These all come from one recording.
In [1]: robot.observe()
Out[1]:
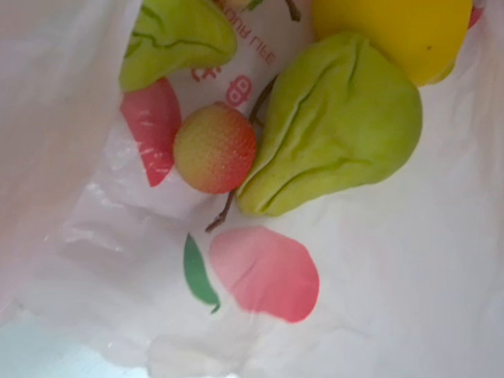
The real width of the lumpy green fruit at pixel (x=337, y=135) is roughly 7.2cm.
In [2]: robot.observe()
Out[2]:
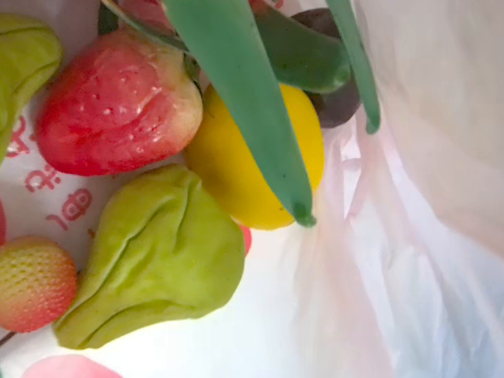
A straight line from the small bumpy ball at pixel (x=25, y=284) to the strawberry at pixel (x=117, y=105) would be 7.6cm long.
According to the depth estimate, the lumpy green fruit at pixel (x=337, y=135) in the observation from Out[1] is 20.0cm from the camera.
